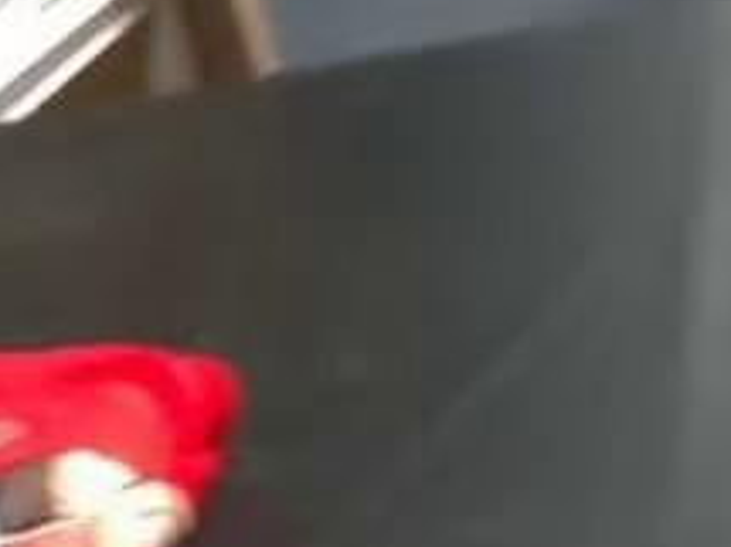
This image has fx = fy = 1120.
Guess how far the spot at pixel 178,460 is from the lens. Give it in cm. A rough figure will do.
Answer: 32 centimetres
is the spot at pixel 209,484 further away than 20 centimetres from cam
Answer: yes
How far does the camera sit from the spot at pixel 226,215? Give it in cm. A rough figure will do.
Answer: 52 centimetres
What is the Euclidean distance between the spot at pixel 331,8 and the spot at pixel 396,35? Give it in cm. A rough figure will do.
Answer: 48 centimetres
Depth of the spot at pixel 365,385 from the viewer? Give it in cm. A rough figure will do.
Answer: 38 centimetres
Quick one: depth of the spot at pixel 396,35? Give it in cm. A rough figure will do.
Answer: 336 centimetres
